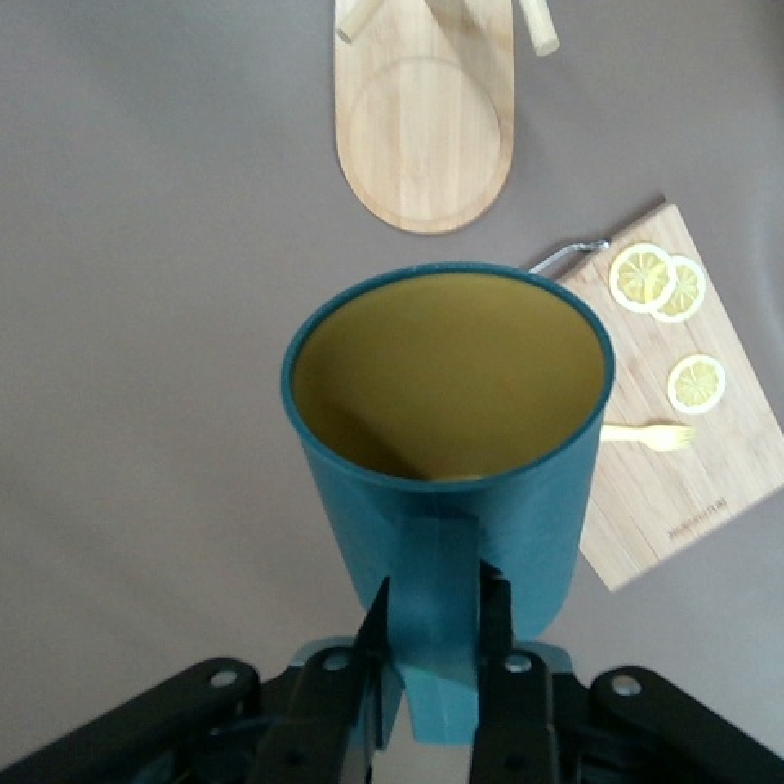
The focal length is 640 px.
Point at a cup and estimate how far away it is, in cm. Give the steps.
Position in the image: (448, 384)
Opposite edges: (407, 268), (544, 627)
Apparent size = sqrt((544 - 407)^2 + (627 - 268)^2) = 384 px
Actual size ≈ 10.7 cm
Distance from the camera = focal length * actual size / apparent size = 640 * 10.7 / 384 = 17.8 cm
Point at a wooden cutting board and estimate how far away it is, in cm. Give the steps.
Position in the image: (425, 77)
Opposite edges: (335, 116), (513, 116)
Apparent size = 513 - 335 = 178 px
Actual size ≈ 13.6 cm
Distance from the camera = focal length * actual size / apparent size = 640 * 13.6 / 178 = 48.9 cm
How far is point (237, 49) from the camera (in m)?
0.454
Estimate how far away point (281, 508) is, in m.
0.598
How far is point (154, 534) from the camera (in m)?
0.588
